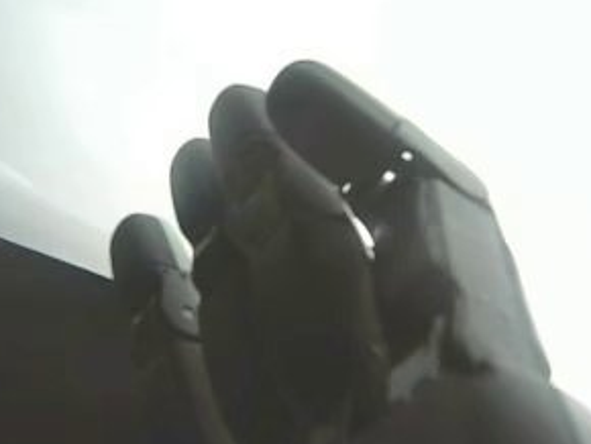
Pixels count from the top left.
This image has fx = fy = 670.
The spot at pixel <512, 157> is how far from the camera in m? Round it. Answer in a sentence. Along the camera's viewing axis, the spot at pixel <512, 157> is 0.45 meters out.
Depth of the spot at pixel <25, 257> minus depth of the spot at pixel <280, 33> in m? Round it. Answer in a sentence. The distance from the camera to the spot at pixel <25, 257> exceeds that to the spot at pixel <280, 33> by 0.16 meters.
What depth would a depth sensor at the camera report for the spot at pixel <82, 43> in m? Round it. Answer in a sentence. In this image, the depth of the spot at pixel <82, 43> is roughly 0.43 meters.
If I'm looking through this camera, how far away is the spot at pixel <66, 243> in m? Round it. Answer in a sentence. Measured from the camera, the spot at pixel <66, 243> is 0.58 meters away.
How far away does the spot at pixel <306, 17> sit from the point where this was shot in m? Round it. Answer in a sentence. The camera's distance to the spot at pixel <306, 17> comes out to 0.40 meters.
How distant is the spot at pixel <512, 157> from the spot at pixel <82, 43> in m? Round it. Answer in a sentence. Going straight from the spot at pixel <82, 43> to the spot at pixel <512, 157> covers 0.29 meters.
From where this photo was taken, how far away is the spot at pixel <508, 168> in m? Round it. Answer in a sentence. The spot at pixel <508, 168> sits 0.46 meters from the camera.
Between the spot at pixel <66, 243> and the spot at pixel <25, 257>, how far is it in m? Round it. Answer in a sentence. Taking depth into account, the spot at pixel <25, 257> and the spot at pixel <66, 243> are 0.04 meters apart.
